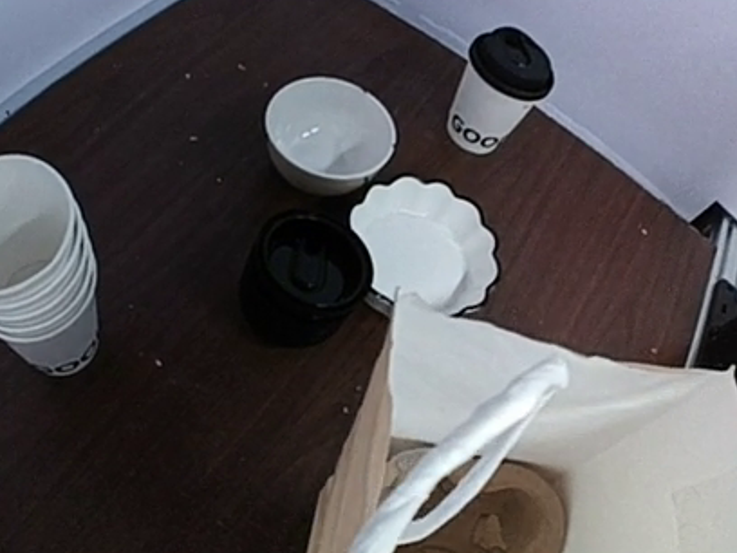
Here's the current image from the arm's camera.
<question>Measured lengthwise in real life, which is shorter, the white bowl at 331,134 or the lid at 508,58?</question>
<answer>lid</answer>
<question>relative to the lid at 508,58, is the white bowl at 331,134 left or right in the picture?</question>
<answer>left</answer>
